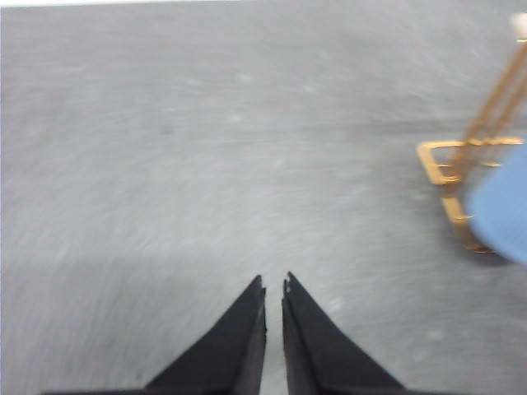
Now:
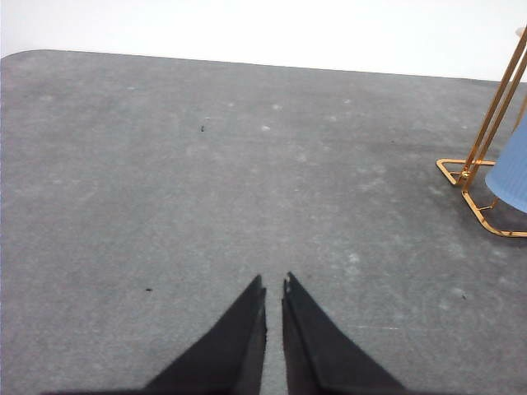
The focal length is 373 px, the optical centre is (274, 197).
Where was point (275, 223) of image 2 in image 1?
[256, 268]
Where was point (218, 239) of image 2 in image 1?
[202, 301]
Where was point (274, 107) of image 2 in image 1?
[242, 79]
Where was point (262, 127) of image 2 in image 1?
[232, 118]
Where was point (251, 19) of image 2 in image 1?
out of view
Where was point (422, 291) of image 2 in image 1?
[400, 339]
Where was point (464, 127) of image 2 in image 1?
[455, 85]
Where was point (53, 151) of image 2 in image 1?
[11, 194]
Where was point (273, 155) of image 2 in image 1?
[248, 164]
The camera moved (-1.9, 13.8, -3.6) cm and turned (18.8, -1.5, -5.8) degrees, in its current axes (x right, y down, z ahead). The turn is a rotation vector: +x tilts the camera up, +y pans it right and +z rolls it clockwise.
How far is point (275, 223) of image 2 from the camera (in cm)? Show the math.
Match in image 1: (256, 268)
Lens distortion: small
Without the rotation = (256, 268) rotated by (-18.8, 1.5, 5.8) degrees = (249, 406)
Parallax in y = 406 - 223 = 183 px
Pixels from centre = 406 - 197 = 209 px
Depth = (focal length × move down - pixels from centre × move ahead) / parallax = (373 × 13.8 - 209 × (-3.6)) / 183 = (5147.4 - (-752.4)) / 183 = 5899.8 / 183 = 32.2 cm
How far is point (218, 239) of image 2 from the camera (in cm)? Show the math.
Match in image 1: (202, 301)
Lens distortion: small
Without the rotation = (202, 301) rotated by (-18.8, 1.5, 5.8) degrees = (183, 442)
Parallax in y = 442 - 239 = 203 px
Pixels from centre = 442 - 197 = 245 px
Depth = (focal length × move down - pixels from centre × move ahead) / parallax = (373 × 13.8 - 245 × (-3.6)) / 203 = (5147.4 - (-882)) / 203 = 6029.4 / 203 = 29.7 cm
